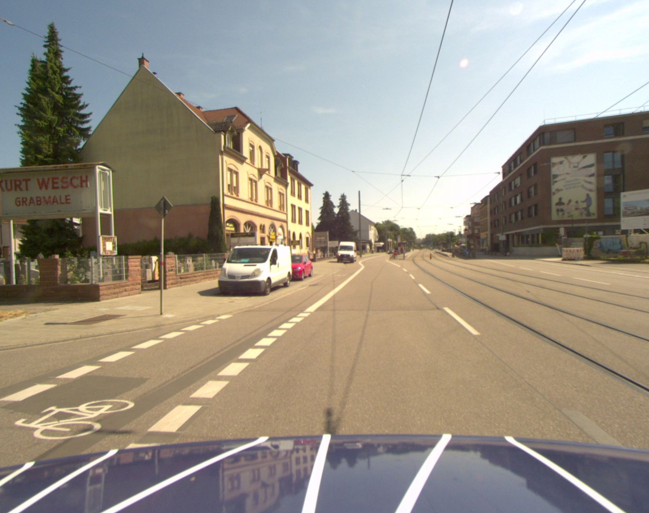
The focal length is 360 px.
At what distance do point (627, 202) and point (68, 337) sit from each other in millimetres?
36747

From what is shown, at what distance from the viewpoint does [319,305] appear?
36.9ft

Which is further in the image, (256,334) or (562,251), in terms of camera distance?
(562,251)

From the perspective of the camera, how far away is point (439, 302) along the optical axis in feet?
34.5

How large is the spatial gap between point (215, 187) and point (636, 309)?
2458cm

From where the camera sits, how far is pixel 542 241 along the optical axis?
48.6 metres

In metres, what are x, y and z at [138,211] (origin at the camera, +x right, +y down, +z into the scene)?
(-14.52, -3.54, 27.80)

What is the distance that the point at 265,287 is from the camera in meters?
13.3

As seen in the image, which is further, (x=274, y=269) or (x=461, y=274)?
(x=461, y=274)

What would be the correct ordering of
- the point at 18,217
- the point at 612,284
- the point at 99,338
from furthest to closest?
the point at 612,284 → the point at 18,217 → the point at 99,338

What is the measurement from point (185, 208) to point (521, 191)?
5391 cm

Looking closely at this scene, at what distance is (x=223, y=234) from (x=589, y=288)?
69.7 feet

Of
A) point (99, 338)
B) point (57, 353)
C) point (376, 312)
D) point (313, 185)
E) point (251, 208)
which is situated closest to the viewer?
point (57, 353)

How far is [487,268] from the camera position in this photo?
24.7 metres

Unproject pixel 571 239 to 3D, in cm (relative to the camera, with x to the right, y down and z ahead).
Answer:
(2719, -191, 3906)

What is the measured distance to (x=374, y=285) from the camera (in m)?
16.6

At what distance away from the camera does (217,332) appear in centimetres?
762

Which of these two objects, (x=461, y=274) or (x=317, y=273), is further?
(x=317, y=273)

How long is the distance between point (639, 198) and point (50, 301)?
37609 mm

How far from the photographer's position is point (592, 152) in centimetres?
4521

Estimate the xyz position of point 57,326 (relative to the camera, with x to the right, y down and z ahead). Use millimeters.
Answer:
(-6304, 1655, 8392)

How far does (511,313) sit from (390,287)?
6861 mm

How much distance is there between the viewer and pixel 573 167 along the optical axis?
46.0 meters
